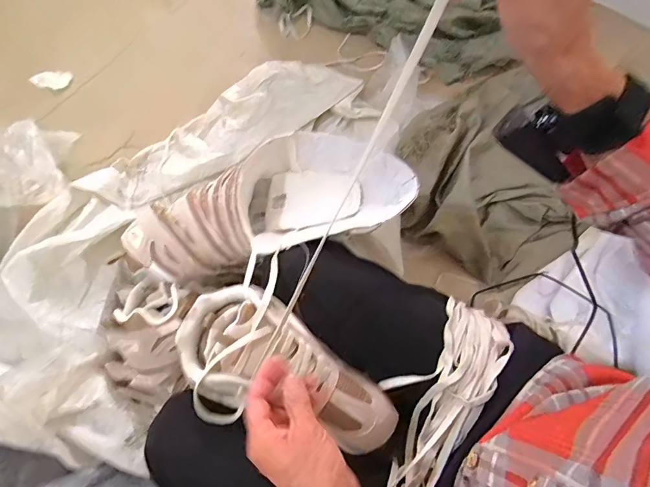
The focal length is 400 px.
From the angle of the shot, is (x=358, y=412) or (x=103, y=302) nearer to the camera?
(x=358, y=412)

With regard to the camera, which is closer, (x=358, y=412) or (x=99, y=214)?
(x=358, y=412)

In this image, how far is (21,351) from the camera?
0.745 meters

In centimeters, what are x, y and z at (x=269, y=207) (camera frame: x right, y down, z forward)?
(-7.9, -5.1, 56.4)

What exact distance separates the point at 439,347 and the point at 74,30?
1.332m

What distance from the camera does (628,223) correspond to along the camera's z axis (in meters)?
0.310

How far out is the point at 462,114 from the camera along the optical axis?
90.3 cm

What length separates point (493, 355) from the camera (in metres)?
0.409

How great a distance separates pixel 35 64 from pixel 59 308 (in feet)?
2.649

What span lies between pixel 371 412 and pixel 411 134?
611mm

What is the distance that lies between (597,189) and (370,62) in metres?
0.835

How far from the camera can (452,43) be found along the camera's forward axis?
99.0cm

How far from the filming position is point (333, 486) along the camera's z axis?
28.6cm

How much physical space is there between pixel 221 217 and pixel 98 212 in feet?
1.469

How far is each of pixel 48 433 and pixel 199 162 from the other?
57.3cm

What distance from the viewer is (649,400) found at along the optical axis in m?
0.207

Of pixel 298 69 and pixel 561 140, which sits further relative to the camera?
pixel 298 69

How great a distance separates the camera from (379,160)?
514 millimetres

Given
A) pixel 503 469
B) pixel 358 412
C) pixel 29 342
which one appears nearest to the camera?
pixel 503 469

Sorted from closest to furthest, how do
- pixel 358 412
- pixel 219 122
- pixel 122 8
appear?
pixel 358 412
pixel 219 122
pixel 122 8

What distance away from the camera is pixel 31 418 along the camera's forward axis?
64.4 cm

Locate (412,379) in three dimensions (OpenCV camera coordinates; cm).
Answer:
(9.2, 14.4, 41.8)

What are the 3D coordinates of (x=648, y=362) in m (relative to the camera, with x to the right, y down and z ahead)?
(0.587, 0.216, 0.719)
